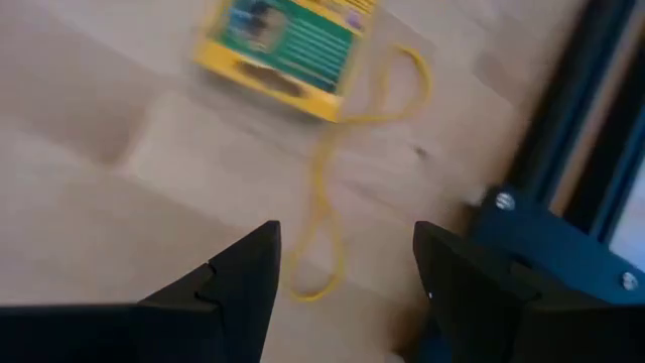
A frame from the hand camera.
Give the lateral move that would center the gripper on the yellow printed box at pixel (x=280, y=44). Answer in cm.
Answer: 3.0 to the left
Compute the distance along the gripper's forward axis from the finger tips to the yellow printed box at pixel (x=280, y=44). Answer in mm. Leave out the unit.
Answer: 70
